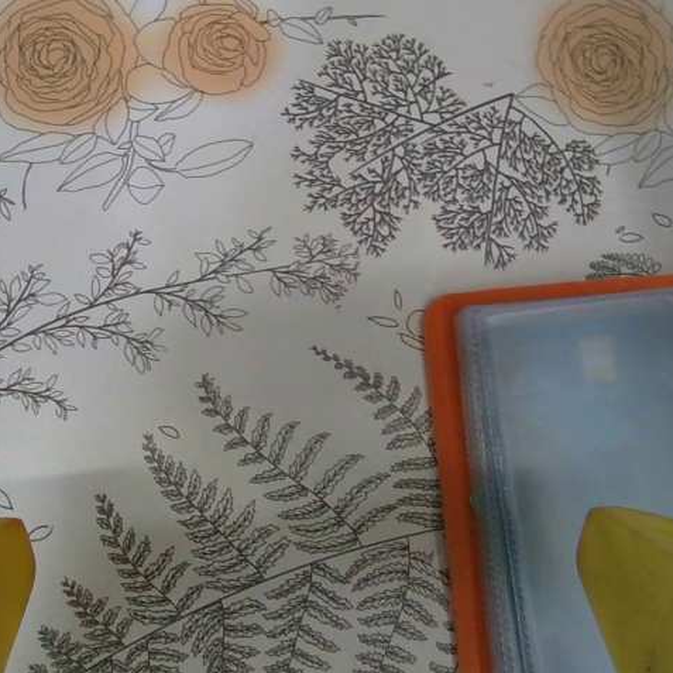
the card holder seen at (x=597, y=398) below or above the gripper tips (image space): above
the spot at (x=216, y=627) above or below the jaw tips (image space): below
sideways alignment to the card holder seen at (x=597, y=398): 70 millimetres right
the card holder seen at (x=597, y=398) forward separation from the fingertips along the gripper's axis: 41 millimetres
